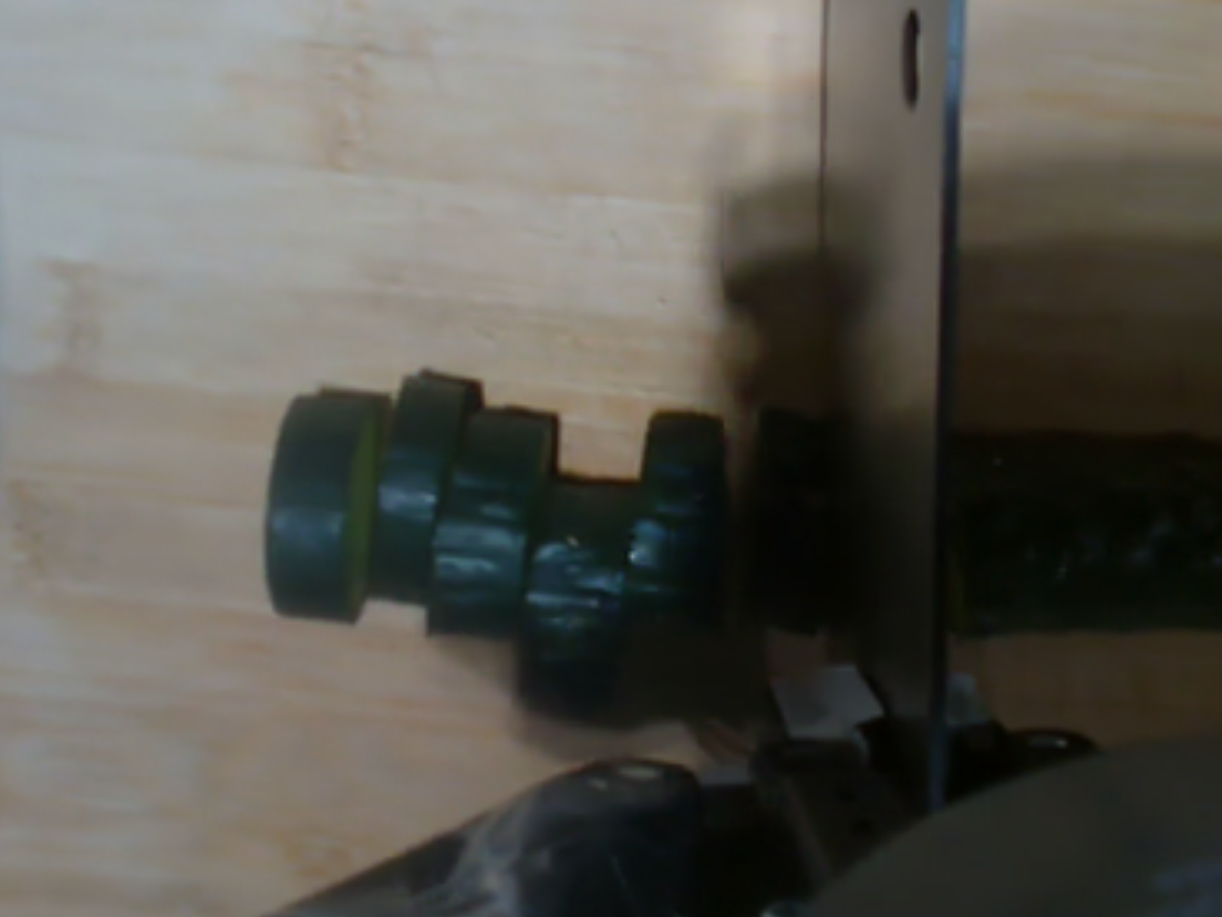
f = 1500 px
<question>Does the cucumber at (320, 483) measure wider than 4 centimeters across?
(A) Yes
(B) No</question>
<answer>(B) No</answer>
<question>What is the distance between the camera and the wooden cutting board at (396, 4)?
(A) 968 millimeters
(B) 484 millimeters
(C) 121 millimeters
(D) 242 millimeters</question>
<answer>(D) 242 millimeters</answer>
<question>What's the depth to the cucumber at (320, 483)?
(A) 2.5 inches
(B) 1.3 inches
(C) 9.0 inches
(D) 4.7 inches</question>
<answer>(C) 9.0 inches</answer>
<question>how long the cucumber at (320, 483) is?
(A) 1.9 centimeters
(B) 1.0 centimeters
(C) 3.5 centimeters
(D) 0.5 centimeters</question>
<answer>(C) 3.5 centimeters</answer>
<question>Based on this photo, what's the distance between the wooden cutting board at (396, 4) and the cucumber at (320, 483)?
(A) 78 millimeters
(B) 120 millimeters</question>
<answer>(A) 78 millimeters</answer>
